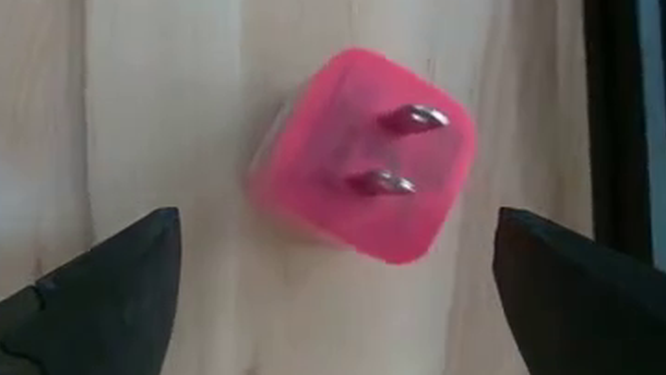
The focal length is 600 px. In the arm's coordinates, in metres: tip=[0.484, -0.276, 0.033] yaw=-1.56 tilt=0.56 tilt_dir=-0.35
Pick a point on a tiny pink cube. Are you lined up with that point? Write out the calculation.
Tiny pink cube: at (356, 159)
Where the gripper would land: (353, 238)
Offset right in the picture ≈ 0.000 m
Offset up in the picture ≈ 0.014 m
Picture right, in the arm's axes = (cos(yaw), sin(yaw)) = (cos(-1.56), sin(-1.56)) = (0.011, -1.000)
Picture up, in the arm's axes = (-sin(yaw), cos(yaw)) = (1.000, 0.011)
Move = offset right * picture right + offset up * picture up = 0.000 * (0.011, -1.000) + 0.014 * (1.000, 0.011) = (0.014, 0.000) m
Target = tip + move = (0.484, -0.276) + (0.014, 0.000) = (0.498, -0.276) m
Distance to move = sqrt(0.014^2 + 0.000^2) = 0.014 m
Lined up (within 0.02 m)? 0.014 < 0.02, so yes
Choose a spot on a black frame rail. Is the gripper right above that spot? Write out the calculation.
Black frame rail: at (620, 28)
Where the gripper would land: (353, 238)
Offset right in the picture ≈ 0.083 m
Offset up in the picture ≈ 0.053 m
Picture right, in the arm's axes = (cos(yaw), sin(yaw)) = (cos(-1.56), sin(-1.56)) = (0.011, -1.000)
Picture up, in the arm's axes = (-sin(yaw), cos(yaw)) = (1.000, 0.011)
Move = offset right * picture right + offset up * picture up = 0.083 * (0.011, -1.000) + 0.053 * (1.000, 0.011) = (0.054, -0.082) m
Target = tip + move = (0.484, -0.276) + (0.054, -0.082) = (0.538, -0.358) m
Distance to move = sqrt(0.054^2 + (-0.082)^2) = 0.098 m
Lined up (within 0.02 m)? 0.098 >= 0.02, so no
